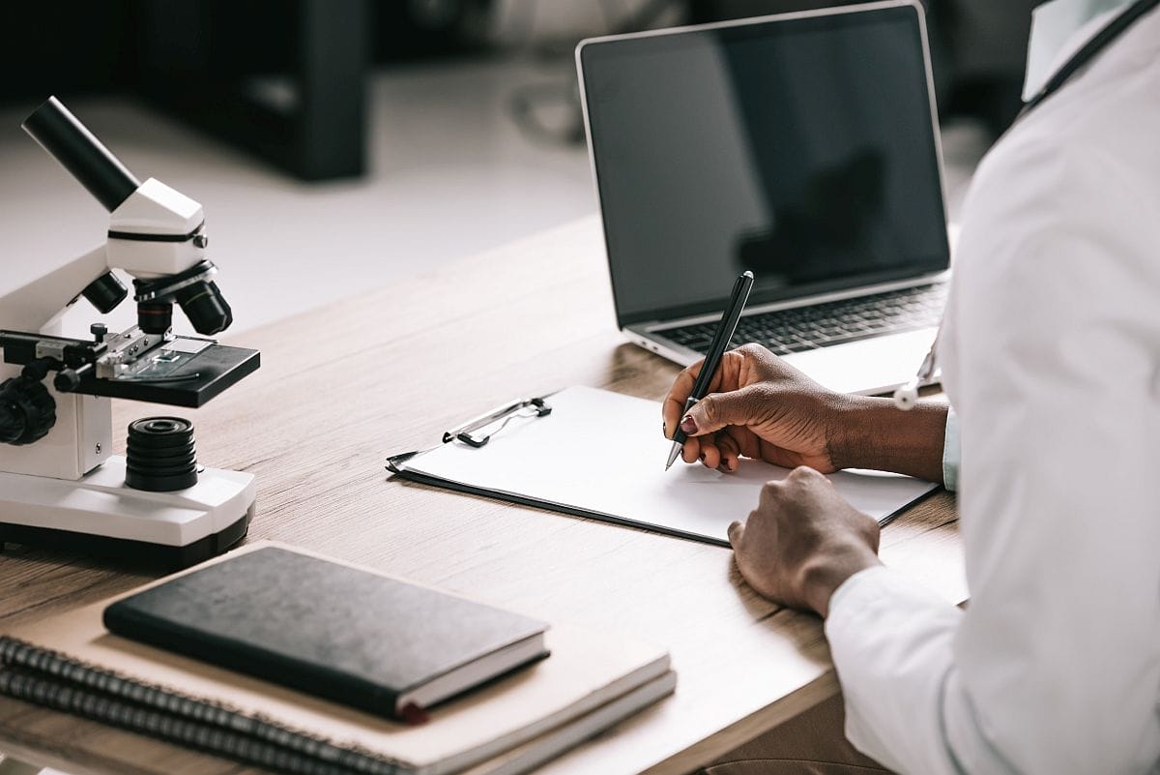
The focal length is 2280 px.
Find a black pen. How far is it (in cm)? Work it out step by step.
Position in the image: (713, 355)
Opposite edges: (665, 469), (750, 272)
Span in pixels = √((750 - 665)² + (469 - 272)²) = 215 px
Real span ≈ 14.3 cm
Distance from the camera = focal length × real span / span in pixels = 2280 × 14.3 / 215 = 151.6 cm
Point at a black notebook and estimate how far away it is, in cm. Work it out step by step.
Position in the image: (331, 630)
Opposite edges: (104, 610), (546, 654)
Span in pixels = √((546 - 104)² + (654 - 610)²) = 444 px
Real span ≈ 23.8 cm
Distance from the camera = focal length × real span / span in pixels = 2280 × 23.8 / 444 = 122.2 cm
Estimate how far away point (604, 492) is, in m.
1.46
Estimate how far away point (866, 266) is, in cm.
186.5
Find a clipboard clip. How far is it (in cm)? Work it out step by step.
Position in the image: (494, 419)
Opposite edges: (443, 442), (546, 402)
Span in pixels = √((546 - 443)² + (442 - 402)²) = 110 px
Real span ≈ 7.6 cm
Distance from the camera = focal length × real span / span in pixels = 2280 × 7.6 / 110 = 157.5 cm
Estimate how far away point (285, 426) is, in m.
1.57
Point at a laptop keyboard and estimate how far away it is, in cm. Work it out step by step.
Position in the image: (826, 320)
Opposite edges: (656, 332), (944, 302)
Span in pixels = √((944 - 656)² + (332 - 302)²) = 290 px
Real span ≈ 22.6 cm
Distance from the camera = focal length × real span / span in pixels = 2280 × 22.6 / 290 = 177.7 cm
